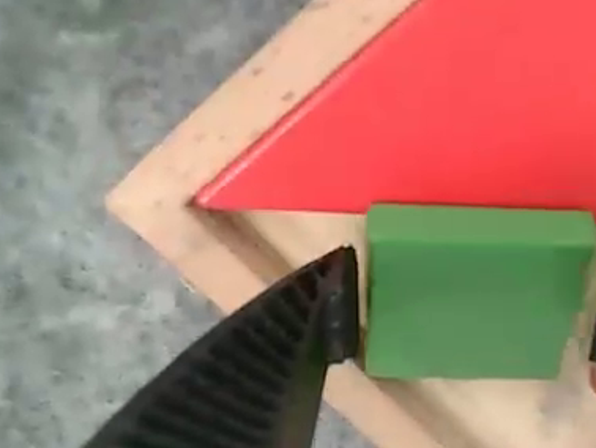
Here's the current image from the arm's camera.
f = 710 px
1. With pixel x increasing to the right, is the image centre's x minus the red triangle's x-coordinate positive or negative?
negative
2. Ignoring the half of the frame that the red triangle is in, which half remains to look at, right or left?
left
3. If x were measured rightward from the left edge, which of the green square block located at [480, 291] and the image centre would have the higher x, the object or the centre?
the object
